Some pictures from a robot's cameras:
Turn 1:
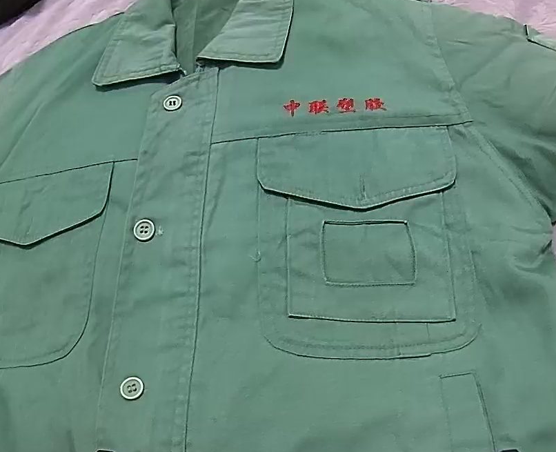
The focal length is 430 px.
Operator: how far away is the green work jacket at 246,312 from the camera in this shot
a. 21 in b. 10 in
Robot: b
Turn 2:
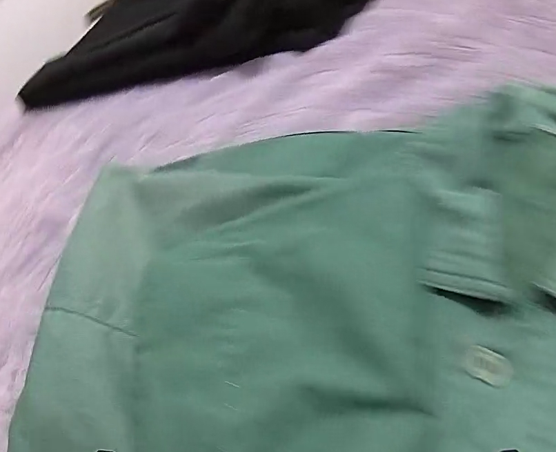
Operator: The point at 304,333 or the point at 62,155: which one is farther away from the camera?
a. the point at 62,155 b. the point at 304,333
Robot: a
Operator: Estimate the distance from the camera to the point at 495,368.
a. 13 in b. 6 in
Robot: b
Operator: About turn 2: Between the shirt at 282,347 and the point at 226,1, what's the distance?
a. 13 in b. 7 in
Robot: a
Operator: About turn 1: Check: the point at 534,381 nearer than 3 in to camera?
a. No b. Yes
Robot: a
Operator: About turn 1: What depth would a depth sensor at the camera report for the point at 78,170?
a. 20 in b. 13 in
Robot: b
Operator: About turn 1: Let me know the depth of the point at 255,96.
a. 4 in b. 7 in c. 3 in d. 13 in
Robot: d
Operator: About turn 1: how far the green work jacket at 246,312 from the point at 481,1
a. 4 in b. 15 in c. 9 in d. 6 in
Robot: b
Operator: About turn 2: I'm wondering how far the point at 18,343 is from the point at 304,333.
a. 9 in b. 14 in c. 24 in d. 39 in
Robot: a
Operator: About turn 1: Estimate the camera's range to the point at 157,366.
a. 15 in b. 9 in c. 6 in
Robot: b
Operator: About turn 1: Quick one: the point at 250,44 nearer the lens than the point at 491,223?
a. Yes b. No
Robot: b
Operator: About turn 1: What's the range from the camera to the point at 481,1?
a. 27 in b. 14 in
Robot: b
